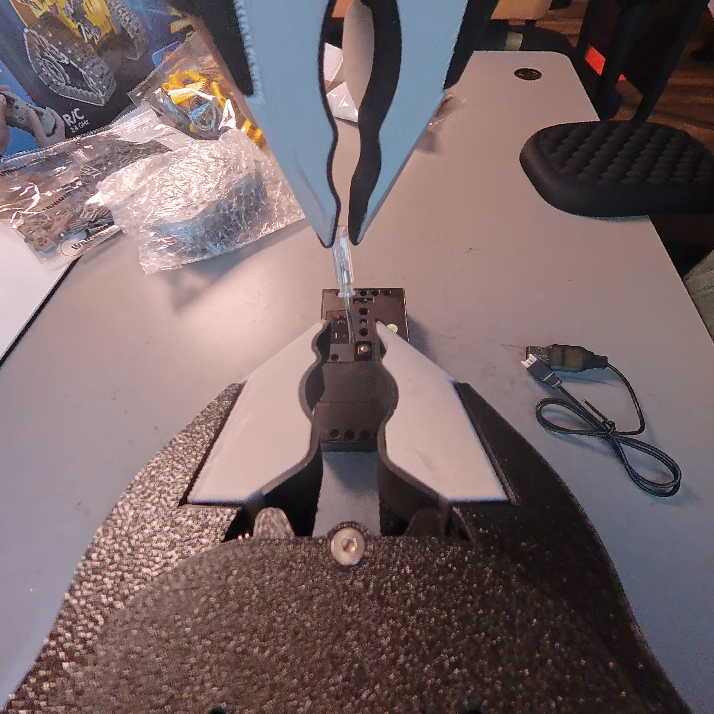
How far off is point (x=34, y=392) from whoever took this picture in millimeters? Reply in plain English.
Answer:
199 millimetres or so.
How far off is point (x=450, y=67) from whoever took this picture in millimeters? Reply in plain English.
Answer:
92 millimetres or so.
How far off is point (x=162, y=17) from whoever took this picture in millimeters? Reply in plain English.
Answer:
377 millimetres or so.
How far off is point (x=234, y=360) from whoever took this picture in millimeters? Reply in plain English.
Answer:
208 millimetres or so.
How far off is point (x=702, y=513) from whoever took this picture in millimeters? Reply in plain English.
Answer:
157 millimetres or so.
